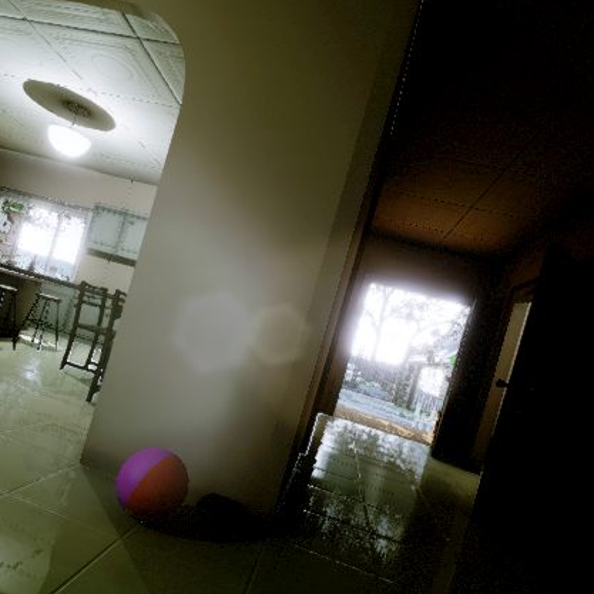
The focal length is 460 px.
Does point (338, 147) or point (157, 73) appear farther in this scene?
point (157, 73)

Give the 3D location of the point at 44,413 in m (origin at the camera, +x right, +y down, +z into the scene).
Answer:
(-1.64, 0.76, 2.75)

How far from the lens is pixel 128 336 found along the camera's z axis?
2.20 meters

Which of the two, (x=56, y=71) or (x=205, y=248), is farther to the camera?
(x=56, y=71)

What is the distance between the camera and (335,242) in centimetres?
218

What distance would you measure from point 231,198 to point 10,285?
409 cm

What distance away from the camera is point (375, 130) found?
2230 mm

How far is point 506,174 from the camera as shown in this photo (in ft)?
14.0

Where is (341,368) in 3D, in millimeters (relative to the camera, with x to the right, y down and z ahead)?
(637, 1092, 6906)

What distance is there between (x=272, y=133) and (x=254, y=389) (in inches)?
48.8

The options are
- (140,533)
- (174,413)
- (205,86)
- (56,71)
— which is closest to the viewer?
(140,533)

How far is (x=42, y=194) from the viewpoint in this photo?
7.74 meters

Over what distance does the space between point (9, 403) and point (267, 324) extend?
1.90 m

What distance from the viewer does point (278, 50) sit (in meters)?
2.33

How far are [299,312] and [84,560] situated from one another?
4.30 feet

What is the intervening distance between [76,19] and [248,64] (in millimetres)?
2088

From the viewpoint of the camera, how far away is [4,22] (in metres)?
3.76

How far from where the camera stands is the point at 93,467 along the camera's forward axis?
2127mm

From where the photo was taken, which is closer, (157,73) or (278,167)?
(278,167)

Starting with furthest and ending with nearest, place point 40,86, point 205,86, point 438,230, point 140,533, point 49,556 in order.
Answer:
point 438,230
point 40,86
point 205,86
point 140,533
point 49,556

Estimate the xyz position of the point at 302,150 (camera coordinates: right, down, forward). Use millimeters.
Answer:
(15, -690, 2250)

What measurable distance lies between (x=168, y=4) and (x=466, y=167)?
9.45 ft

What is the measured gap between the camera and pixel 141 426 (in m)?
2.14
